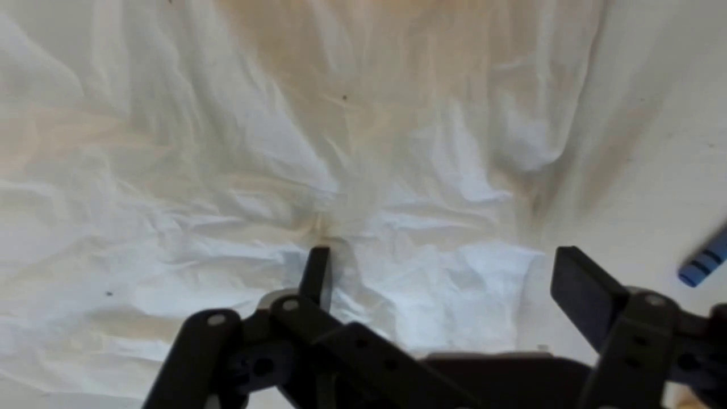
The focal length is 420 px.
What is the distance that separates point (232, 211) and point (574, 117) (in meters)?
0.130

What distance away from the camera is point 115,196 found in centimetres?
13.9

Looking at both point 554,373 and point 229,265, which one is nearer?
point 554,373

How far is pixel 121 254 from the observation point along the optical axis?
0.485ft

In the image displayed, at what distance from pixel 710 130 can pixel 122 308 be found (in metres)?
0.237

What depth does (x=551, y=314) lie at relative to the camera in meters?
0.184

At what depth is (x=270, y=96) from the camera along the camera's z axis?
0.450ft

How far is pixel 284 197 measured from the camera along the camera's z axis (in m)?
0.149

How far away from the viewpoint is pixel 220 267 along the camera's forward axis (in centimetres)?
15.2

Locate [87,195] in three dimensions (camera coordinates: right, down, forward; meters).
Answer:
(-0.093, -0.004, 0.139)

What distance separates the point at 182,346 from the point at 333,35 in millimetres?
101

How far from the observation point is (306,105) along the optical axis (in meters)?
0.140

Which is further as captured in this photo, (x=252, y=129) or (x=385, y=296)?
(x=385, y=296)

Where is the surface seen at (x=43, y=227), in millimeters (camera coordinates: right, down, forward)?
(-109, 7, 142)

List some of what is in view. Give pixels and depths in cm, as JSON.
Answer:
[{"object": "blue crayon", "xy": [704, 262], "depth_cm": 18.0}]

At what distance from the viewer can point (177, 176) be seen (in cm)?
14.1

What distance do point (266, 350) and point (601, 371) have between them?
79 mm
